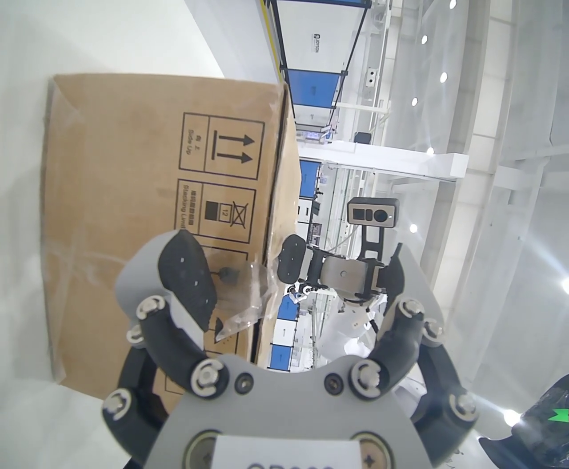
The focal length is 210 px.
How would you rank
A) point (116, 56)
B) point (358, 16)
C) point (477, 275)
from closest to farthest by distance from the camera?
point (116, 56)
point (358, 16)
point (477, 275)

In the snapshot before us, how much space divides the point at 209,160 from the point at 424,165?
621.1cm

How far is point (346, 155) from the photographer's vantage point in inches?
232.62

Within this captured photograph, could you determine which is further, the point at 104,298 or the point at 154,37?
the point at 154,37

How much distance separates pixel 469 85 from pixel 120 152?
6.580 meters

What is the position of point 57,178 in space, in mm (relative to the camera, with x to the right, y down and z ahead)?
(-134, -32, 113)

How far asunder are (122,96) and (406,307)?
170 millimetres

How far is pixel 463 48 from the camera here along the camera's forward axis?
413.6cm

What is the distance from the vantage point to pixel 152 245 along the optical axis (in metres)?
0.085

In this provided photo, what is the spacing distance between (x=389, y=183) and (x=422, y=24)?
417.2 cm

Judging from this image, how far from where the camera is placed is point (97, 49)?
0.496 feet

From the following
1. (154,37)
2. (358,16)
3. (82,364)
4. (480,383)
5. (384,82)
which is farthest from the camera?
(384,82)

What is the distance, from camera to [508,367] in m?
3.418

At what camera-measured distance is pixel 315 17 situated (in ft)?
7.696

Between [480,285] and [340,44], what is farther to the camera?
[480,285]

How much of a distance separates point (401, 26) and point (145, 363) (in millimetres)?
7943

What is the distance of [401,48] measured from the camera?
523.7 centimetres

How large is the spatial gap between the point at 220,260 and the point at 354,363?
0.293 feet

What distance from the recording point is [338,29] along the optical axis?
8.112 feet

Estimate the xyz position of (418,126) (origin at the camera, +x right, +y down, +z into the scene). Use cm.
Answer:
(345.0, -292.5, 561.2)

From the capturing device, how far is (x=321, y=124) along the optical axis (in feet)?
17.314

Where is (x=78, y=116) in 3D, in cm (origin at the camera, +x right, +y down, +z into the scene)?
(-11.7, -6.5, 10.8)

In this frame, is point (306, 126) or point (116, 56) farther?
point (306, 126)
